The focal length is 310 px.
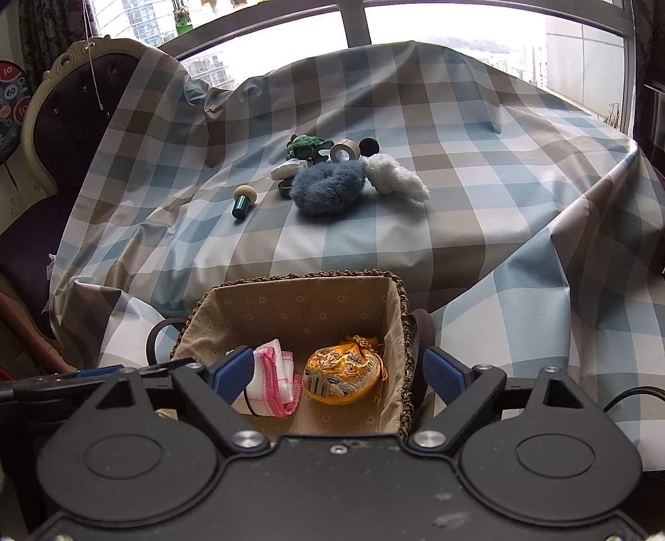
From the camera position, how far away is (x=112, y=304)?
34.0 centimetres

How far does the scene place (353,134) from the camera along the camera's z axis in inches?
23.60

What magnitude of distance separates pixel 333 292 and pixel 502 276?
0.171m

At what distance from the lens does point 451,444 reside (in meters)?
0.054

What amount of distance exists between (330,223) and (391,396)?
0.237m

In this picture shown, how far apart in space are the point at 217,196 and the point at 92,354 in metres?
0.387

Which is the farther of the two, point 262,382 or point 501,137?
point 501,137

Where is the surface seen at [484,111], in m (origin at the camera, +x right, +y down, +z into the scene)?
(0.306, -0.346, 0.548)

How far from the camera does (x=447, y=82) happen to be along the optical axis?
58.0 centimetres

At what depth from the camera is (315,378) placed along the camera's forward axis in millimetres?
289

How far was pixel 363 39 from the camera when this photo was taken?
682mm

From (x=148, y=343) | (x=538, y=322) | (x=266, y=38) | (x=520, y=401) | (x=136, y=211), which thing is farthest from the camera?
(x=266, y=38)

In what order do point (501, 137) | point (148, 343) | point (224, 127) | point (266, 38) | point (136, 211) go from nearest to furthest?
point (148, 343) → point (501, 137) → point (136, 211) → point (224, 127) → point (266, 38)

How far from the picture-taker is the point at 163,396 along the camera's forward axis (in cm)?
7.7

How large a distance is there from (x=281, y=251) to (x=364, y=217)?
0.368 feet

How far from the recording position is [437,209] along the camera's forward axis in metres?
0.374

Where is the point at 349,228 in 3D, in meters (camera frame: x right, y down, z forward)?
(0.010, -0.056, 0.380)

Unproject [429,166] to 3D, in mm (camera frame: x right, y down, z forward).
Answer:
(143, -175, 471)

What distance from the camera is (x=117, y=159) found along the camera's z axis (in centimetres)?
58.6

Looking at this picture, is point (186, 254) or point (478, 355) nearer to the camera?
point (478, 355)

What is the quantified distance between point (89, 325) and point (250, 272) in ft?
1.035

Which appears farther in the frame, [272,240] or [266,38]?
[266,38]

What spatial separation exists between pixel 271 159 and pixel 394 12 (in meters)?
0.678
